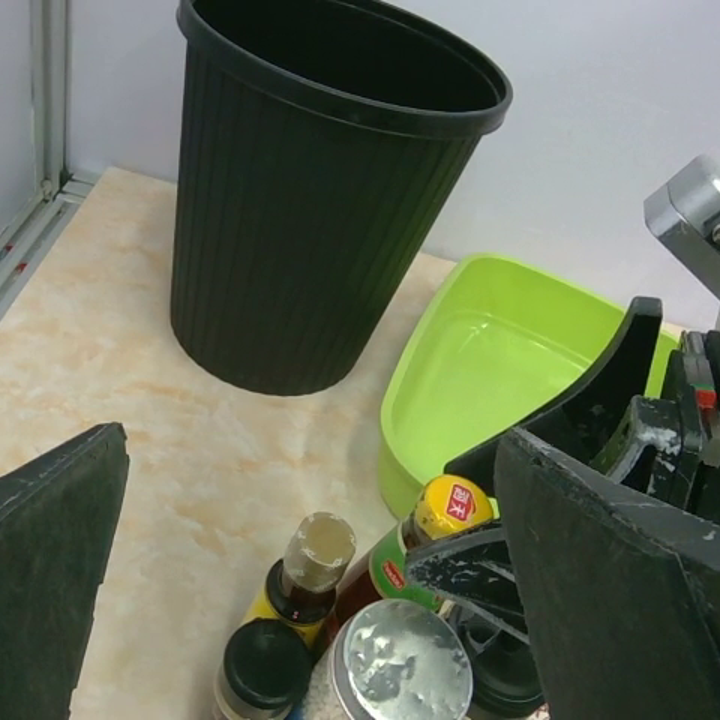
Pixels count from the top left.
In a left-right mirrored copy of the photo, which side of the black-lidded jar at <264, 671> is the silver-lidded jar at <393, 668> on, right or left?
left

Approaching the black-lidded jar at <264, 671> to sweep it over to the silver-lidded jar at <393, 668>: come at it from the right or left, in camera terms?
left

